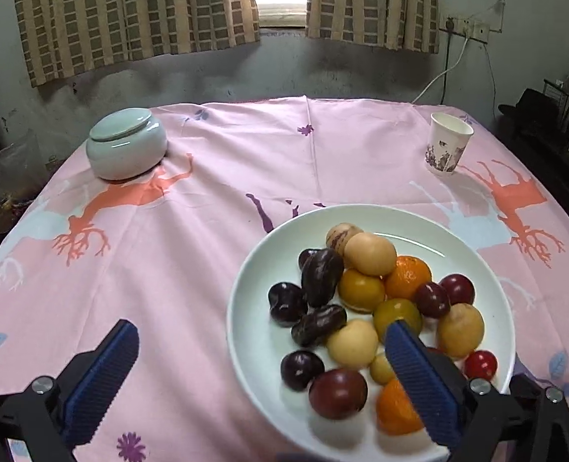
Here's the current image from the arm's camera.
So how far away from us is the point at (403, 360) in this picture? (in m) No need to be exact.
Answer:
Close to 0.10m.
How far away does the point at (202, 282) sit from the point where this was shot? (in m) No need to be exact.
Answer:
About 0.29m from the camera.
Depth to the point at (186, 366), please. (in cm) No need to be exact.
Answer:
I'd estimate 22cm.
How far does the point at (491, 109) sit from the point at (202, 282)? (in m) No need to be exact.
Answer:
Estimated: 1.39m.
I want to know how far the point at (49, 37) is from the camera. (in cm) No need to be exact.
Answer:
Roughly 70cm from the viewpoint.
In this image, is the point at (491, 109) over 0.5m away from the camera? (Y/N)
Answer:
Y
